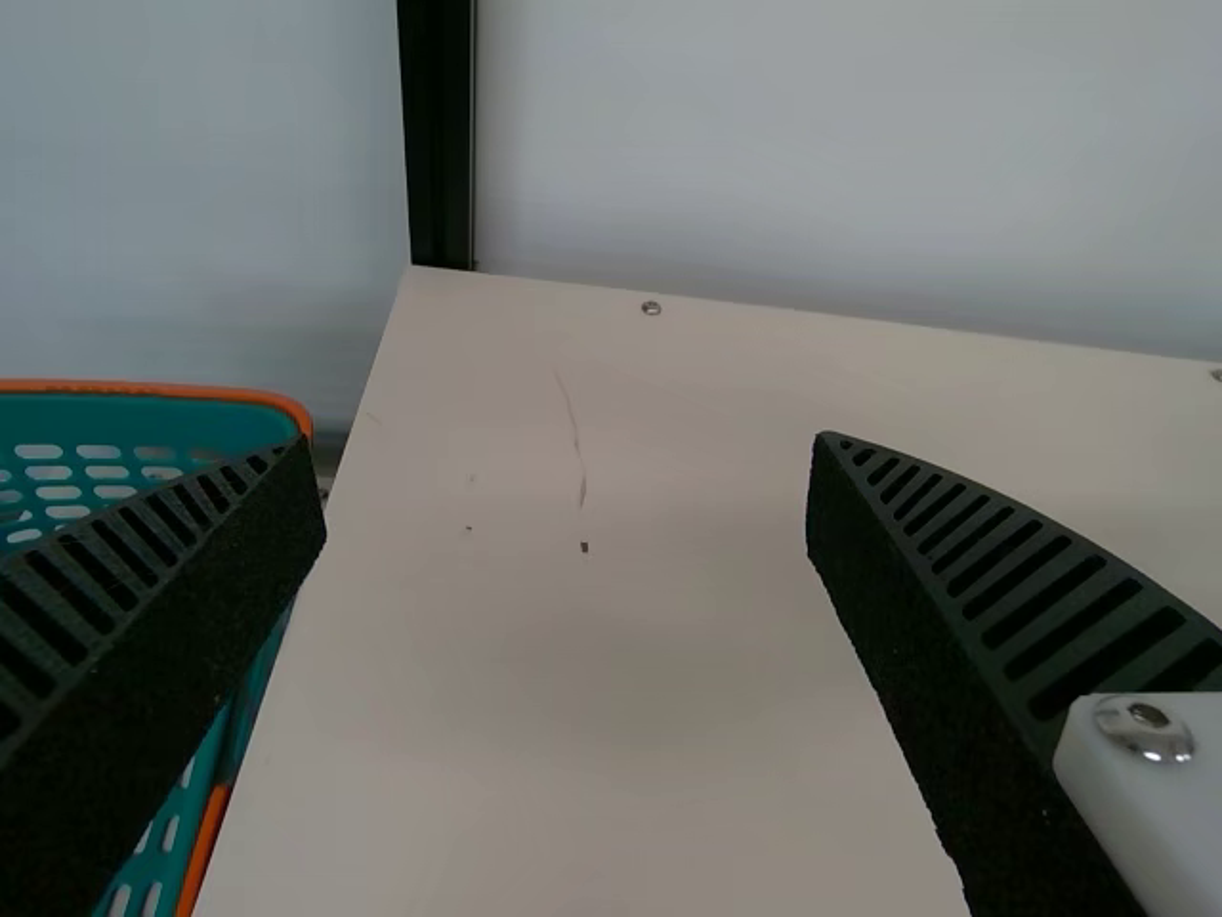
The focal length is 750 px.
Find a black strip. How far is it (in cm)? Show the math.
Position in the image: (426, 58)
Endpoints: (405, 134), (472, 134)
Size in the image = 472 - 405 = 67 px
Real size: about 4.0 cm
Depth = focal length * real size / size in the image = 750 * 4.0 / 67 = 44.8 cm
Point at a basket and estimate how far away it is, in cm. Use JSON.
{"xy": [83, 444], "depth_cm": 47.5}
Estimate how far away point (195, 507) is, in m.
0.10
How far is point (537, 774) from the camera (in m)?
0.29
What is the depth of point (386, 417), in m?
0.41
